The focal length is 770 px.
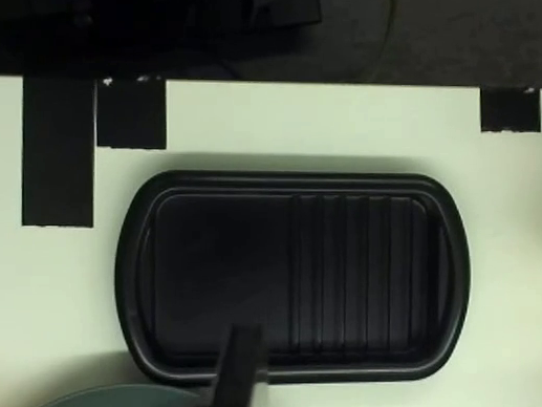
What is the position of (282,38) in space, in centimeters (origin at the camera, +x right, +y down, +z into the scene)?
(2.1, -28.1, 133.4)

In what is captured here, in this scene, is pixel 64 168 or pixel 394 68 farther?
pixel 394 68

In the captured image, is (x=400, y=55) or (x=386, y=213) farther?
(x=400, y=55)

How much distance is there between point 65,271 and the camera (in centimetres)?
56.6

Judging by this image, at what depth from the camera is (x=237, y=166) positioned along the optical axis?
0.577m

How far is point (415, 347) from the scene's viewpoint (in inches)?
22.44

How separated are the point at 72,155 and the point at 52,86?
51 mm

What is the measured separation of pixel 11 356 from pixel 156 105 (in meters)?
0.209

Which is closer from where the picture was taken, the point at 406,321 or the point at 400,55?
the point at 406,321

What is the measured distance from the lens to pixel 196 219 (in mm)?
562

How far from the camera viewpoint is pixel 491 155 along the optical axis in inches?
23.31

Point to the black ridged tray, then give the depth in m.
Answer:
[291,274], 0.569 m

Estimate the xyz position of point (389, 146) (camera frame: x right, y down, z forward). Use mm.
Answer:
(91, -43, 586)

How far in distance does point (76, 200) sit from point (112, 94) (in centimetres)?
8.1

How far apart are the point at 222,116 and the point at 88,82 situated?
0.099m

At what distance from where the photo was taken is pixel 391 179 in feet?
1.858

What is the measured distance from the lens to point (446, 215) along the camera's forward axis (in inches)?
22.26

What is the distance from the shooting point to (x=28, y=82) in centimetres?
56.7
